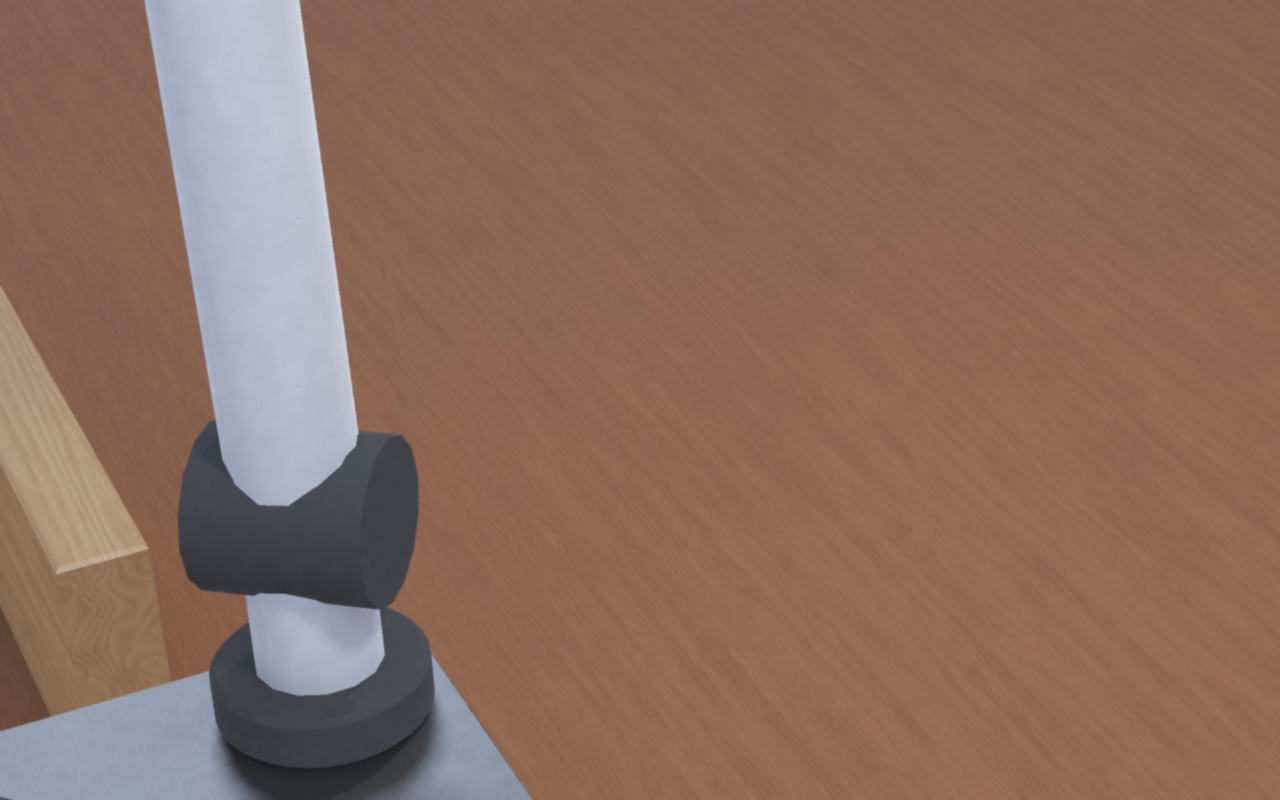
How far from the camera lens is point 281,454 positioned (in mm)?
1513

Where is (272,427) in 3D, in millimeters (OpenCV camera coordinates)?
(-202, 15, 1503)

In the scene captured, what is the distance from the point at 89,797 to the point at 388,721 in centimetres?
17.7

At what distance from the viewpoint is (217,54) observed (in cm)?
138.1

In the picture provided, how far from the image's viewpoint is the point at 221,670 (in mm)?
1625

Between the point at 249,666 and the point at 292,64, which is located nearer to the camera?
the point at 292,64

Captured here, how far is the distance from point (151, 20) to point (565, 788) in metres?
1.291

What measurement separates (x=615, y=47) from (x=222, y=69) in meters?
2.716

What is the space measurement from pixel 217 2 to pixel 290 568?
34.0 cm

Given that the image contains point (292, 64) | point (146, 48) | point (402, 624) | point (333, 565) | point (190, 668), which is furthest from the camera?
point (146, 48)

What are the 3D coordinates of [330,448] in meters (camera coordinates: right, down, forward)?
(-0.172, 0.027, 1.525)

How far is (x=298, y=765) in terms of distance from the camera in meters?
1.591

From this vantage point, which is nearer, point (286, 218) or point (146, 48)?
point (286, 218)

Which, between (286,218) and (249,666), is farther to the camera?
(249,666)

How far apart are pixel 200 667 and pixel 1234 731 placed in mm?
1014

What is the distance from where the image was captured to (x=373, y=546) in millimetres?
1543

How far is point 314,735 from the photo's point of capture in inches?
62.18

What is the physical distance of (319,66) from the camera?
406.3 cm

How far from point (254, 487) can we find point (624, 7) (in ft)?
9.065

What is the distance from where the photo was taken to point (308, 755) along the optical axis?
1.586 meters

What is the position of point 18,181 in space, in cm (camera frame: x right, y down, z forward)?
(-85.4, -30.0, 376.3)

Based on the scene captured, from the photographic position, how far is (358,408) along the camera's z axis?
3.178 meters

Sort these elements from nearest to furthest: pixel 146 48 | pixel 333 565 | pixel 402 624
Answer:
pixel 333 565
pixel 402 624
pixel 146 48
